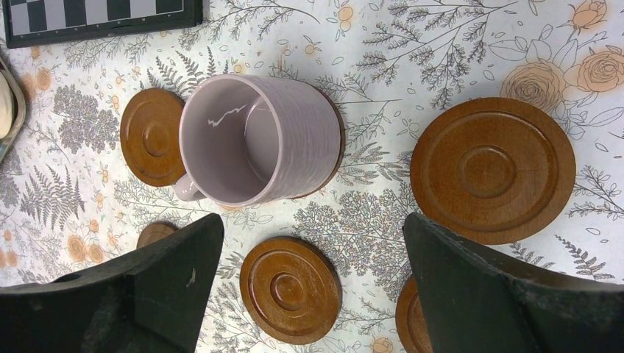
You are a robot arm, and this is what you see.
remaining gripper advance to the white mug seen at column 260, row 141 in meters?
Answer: Approx. 0.142 meters.
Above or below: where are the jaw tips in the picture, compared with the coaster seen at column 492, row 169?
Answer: The jaw tips appear below the coaster seen at column 492, row 169 in the picture.
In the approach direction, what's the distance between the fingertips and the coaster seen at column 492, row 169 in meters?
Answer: 0.076 meters in the pointing direction.
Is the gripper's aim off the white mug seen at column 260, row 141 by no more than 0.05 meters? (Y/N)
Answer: N.
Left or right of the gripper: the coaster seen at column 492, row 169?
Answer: Right for the coaster seen at column 492, row 169.
